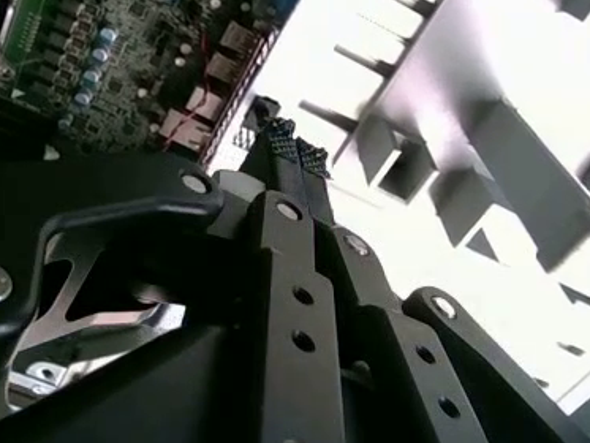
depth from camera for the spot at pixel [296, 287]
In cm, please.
9.6 centimeters
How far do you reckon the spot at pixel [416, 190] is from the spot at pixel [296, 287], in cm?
28.1 centimeters
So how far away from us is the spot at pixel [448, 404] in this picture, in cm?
8.8 centimeters
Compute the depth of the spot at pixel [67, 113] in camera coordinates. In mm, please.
350 millimeters
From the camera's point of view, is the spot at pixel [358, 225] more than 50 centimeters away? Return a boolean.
false
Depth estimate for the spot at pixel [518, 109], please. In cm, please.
38.5 centimeters
